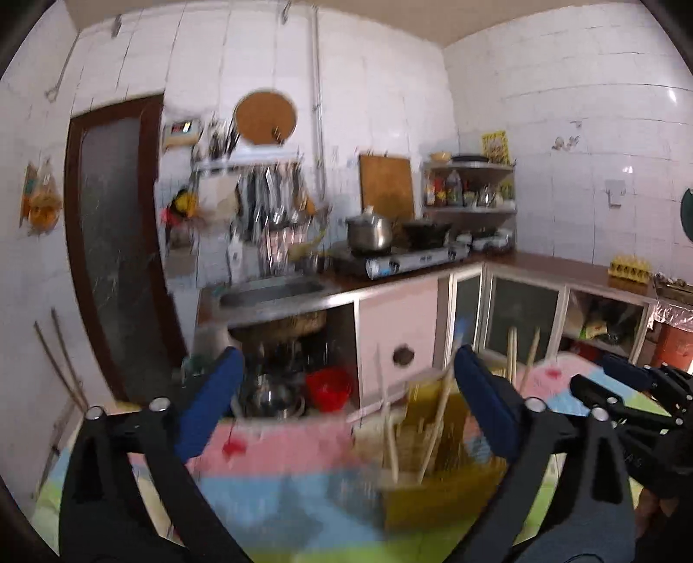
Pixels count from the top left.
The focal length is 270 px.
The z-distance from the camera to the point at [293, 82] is 130.7 cm.
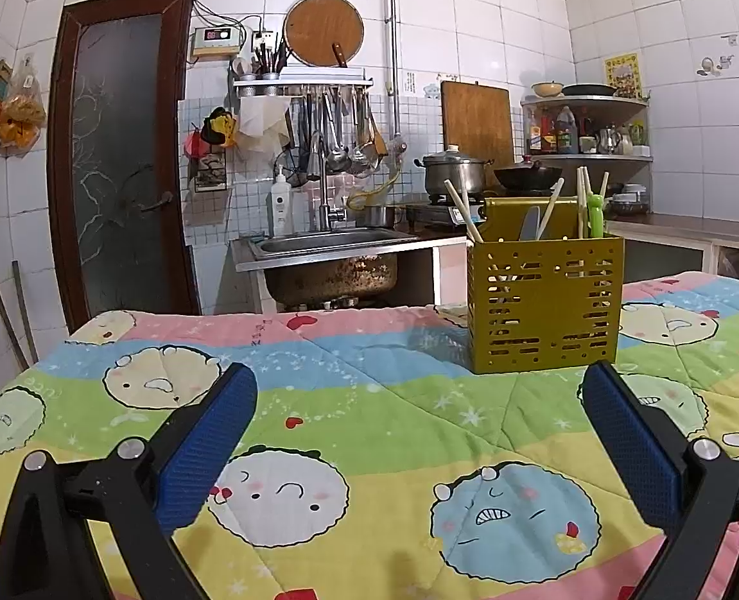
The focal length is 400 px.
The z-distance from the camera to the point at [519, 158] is 198.2 cm.
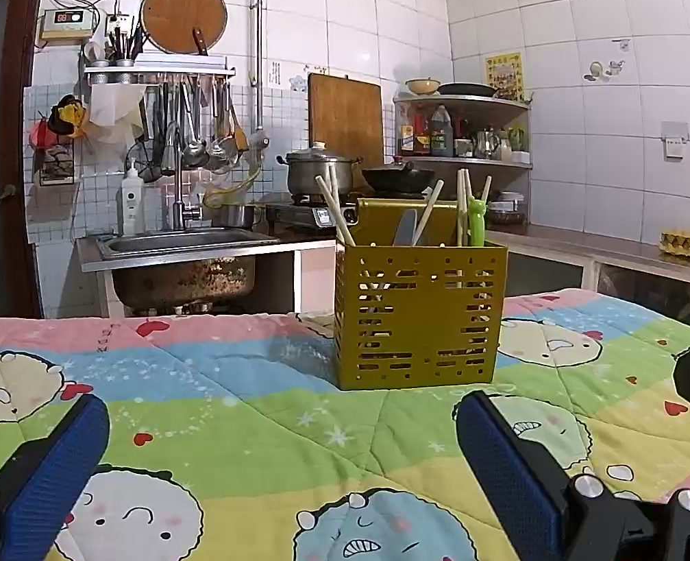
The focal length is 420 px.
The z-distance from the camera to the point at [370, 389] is 37.7 cm.
